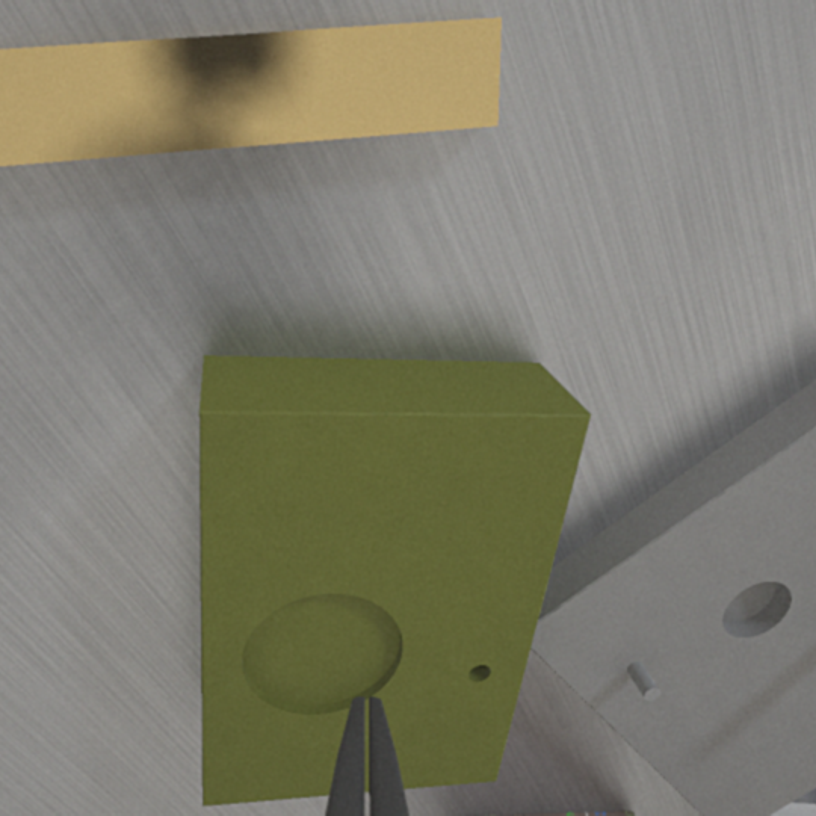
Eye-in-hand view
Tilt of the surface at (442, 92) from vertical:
90°
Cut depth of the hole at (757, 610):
0.7 cm
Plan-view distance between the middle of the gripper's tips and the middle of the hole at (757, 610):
14.0 cm
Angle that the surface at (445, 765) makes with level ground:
0°
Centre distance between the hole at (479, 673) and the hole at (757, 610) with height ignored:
9.7 cm
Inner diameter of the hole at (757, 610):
2.3 cm
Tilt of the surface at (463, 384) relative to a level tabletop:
90°
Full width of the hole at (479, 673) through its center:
0.6 cm
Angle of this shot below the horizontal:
60°
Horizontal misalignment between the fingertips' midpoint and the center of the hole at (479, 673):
4.9 cm
